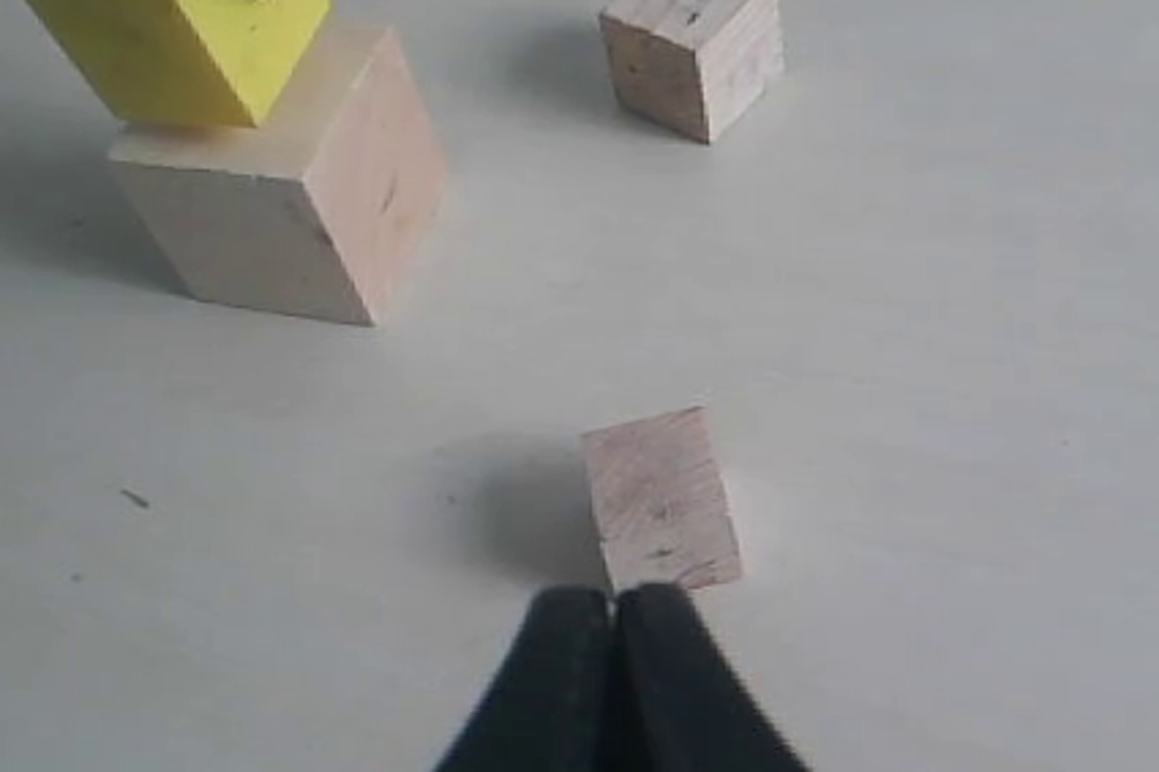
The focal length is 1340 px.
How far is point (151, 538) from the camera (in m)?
0.460
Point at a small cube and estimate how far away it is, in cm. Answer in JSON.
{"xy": [694, 25], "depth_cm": 49.8}
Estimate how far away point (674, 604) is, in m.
0.110
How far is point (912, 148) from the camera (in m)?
0.509
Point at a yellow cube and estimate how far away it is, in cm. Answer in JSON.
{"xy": [159, 36], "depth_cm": 41.4}
